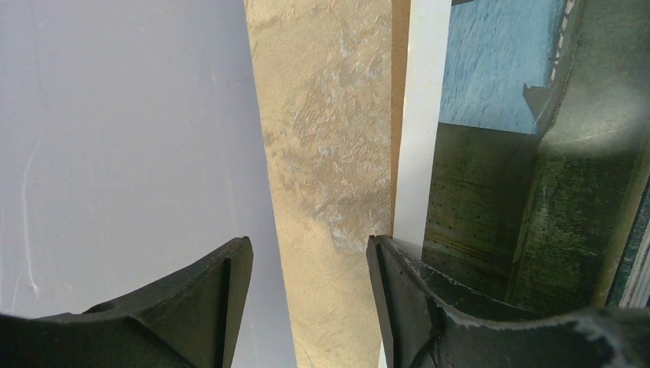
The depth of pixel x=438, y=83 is 116 millimeters.
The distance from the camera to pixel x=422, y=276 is 94 millimeters.
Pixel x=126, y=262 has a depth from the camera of 186 millimeters.
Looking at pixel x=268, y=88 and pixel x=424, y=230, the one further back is pixel x=268, y=88.
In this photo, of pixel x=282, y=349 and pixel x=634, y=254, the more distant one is pixel x=282, y=349.
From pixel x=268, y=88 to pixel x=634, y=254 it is 172 millimeters.
